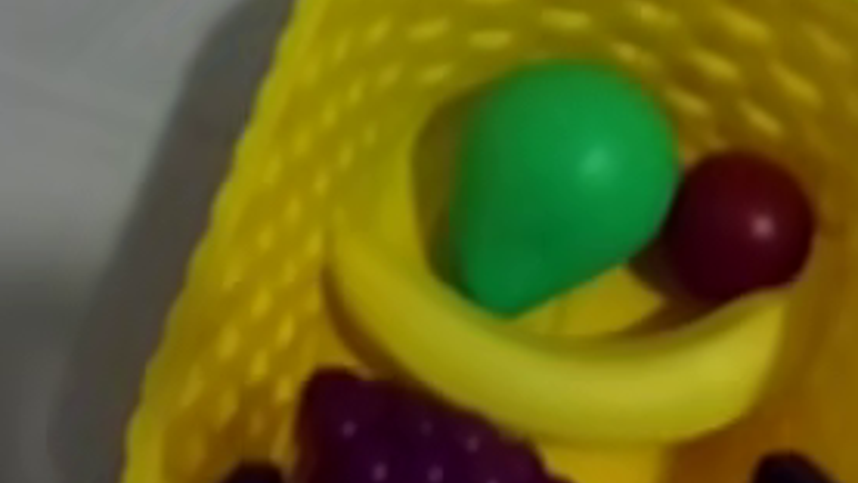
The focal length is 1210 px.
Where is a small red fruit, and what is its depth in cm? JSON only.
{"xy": [738, 224], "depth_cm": 38.0}
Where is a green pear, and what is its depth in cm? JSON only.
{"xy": [552, 178], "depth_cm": 36.6}
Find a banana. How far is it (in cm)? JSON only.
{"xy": [559, 369], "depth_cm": 36.5}
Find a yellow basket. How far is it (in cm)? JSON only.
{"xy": [233, 286], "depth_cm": 29.8}
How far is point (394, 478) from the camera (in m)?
0.320
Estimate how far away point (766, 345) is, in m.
0.369
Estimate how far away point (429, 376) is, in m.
0.367
